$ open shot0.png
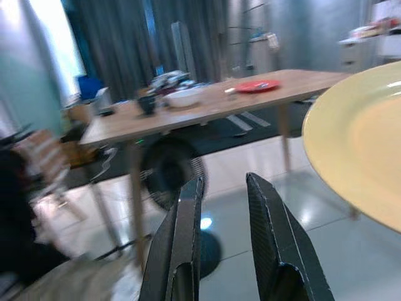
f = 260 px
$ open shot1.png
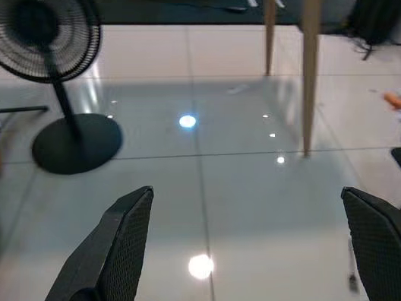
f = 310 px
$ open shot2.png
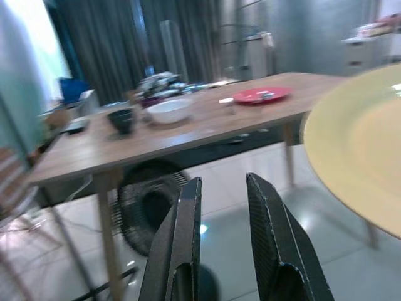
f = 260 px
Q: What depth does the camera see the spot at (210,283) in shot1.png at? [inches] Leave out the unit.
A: 30.2
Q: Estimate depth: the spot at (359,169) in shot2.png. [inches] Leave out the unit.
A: 6.8
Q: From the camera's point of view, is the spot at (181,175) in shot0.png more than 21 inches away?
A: yes
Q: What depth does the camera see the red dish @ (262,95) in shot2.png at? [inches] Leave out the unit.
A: 33.1
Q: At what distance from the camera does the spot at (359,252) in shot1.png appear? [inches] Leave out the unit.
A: 3.8
